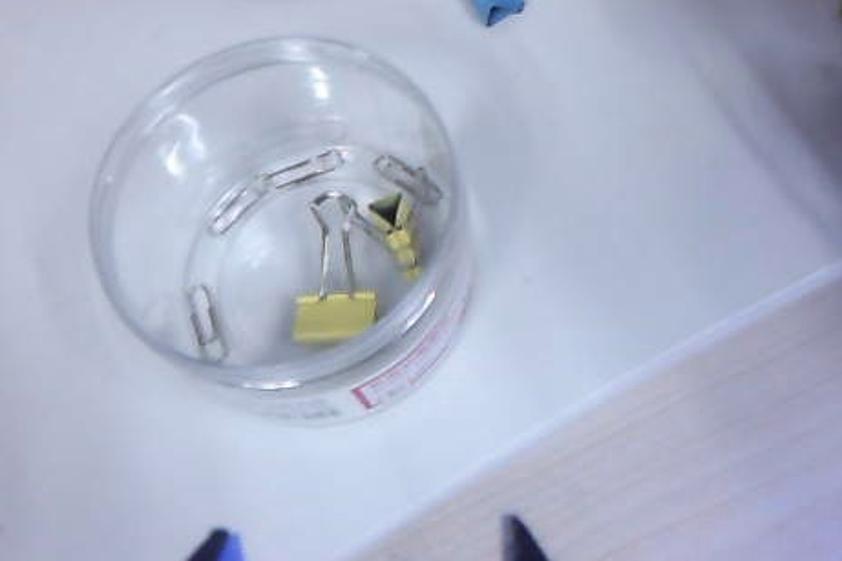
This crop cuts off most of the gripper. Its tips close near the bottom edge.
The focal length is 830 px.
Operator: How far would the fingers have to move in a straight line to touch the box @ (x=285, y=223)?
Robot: About 7.9 inches.
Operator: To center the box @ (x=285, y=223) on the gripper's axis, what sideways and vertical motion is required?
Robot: 2.0 inches to the left, 2.4 inches down.
